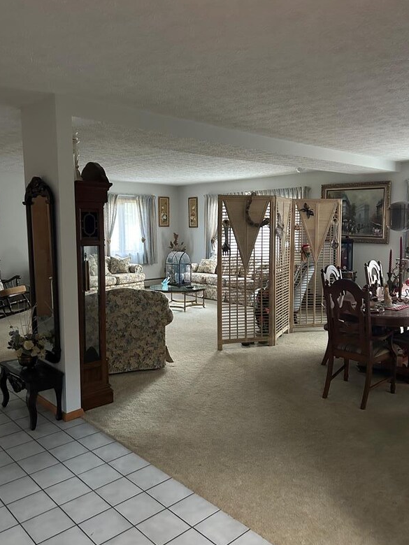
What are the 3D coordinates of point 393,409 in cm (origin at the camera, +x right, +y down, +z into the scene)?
(162, 117, 377)

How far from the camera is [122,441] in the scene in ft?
10.6

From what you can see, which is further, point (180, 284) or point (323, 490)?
point (180, 284)

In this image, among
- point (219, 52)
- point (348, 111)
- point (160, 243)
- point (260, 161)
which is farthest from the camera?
point (160, 243)

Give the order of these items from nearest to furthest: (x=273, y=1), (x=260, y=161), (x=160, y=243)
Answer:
1. (x=273, y=1)
2. (x=260, y=161)
3. (x=160, y=243)

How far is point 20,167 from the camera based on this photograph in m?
7.17

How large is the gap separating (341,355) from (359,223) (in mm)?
4237

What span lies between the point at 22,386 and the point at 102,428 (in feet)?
2.40

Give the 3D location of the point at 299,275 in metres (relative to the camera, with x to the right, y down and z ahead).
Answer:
(1.38, 0.04, 6.36)

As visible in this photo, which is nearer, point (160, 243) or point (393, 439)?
point (393, 439)

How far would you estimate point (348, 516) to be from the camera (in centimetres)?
243

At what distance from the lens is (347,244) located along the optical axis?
766 cm

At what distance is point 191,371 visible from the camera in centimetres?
476

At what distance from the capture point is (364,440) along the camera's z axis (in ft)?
10.6

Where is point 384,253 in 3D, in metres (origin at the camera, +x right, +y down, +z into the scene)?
(3.04, -0.31, 7.38)

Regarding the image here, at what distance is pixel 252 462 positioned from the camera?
2948 mm

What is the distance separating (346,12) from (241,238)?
3.69m

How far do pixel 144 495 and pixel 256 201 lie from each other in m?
3.78

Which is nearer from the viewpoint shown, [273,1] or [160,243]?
[273,1]

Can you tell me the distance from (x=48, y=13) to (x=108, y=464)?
262 centimetres

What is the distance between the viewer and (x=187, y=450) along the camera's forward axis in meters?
3.11

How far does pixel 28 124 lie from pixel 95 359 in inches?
80.1

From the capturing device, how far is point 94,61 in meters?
2.52
